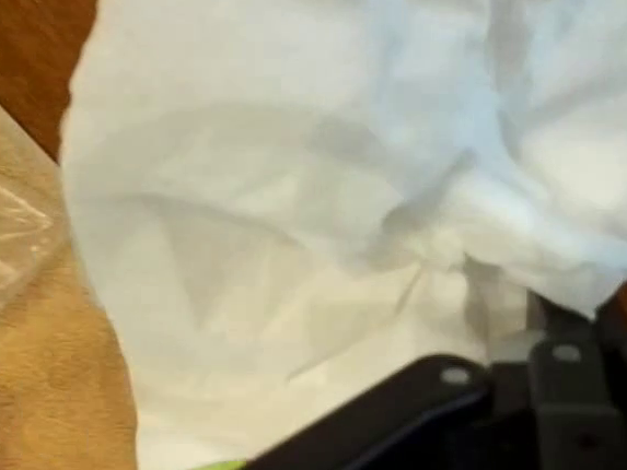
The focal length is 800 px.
Input: please estimate depth for point 11,45
[A] 285 millimeters
[B] 140 millimeters
Output: A
Input: i need the depth for point 579,253
[A] 135 millimeters
[B] 290 millimeters
Output: A
Input: Estimate the camera's range to point 67,293.
[A] 1817 millimeters
[B] 320 millimeters
[C] 571 millimeters
[D] 1018 millimeters
Output: B
Input: Is point 513,300 farther from the camera than point 50,363, or is it the other way around?
[A] point 50,363
[B] point 513,300
Output: A
Input: Compute the depth of point 603,343 in camera coordinates.
[A] 72 millimeters
[B] 130 millimeters
Output: B
Input: What is the distance between the camera and point 430,254?
[A] 227 millimeters
[B] 145 millimeters
[C] 59 millimeters
[D] 93 millimeters
Output: B
Input: Measure point 50,363 to point 513,300, straight line.
[A] 233 millimeters
[B] 144 millimeters
Output: A
